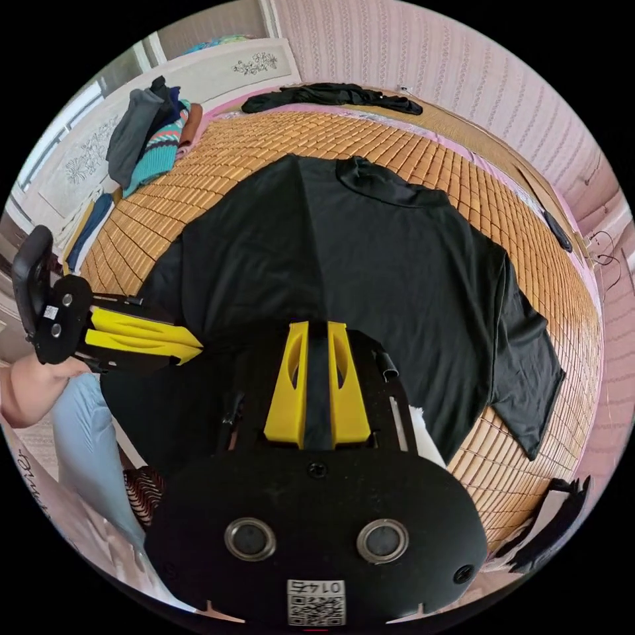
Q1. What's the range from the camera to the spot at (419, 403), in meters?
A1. 0.155 m

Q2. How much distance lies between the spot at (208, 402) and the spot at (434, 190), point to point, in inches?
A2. 16.3 in

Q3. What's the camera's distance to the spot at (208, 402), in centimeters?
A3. 16.1 cm

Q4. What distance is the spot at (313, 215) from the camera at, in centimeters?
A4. 21.9 cm

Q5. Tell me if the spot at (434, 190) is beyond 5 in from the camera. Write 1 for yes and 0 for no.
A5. 1

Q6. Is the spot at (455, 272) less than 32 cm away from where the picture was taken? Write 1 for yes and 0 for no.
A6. 1

